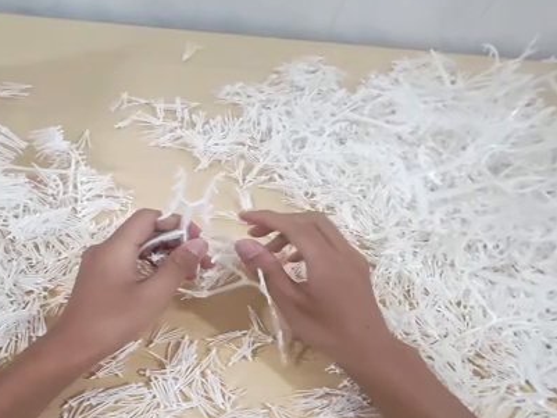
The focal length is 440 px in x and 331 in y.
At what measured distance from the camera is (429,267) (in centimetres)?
39.2

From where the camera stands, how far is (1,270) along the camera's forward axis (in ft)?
0.974

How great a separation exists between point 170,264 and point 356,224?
0.642 ft

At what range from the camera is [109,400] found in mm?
256

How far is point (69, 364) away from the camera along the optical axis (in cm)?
21.6

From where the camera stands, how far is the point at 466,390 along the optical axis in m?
0.331

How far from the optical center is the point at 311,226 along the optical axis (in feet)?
0.951

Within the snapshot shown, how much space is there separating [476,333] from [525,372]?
0.051m

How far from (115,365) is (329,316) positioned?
15.7 cm

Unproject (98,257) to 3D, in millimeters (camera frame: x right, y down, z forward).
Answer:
(-102, 33, 240)

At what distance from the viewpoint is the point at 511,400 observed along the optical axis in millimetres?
336

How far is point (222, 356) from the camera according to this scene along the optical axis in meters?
0.300

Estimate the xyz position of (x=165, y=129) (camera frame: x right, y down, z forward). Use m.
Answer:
(-0.107, -0.096, 0.442)

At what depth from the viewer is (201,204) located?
0.272 m

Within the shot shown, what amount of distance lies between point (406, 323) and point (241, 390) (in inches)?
5.83

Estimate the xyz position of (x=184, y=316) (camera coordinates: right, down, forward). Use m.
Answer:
(-0.069, 0.104, 0.315)
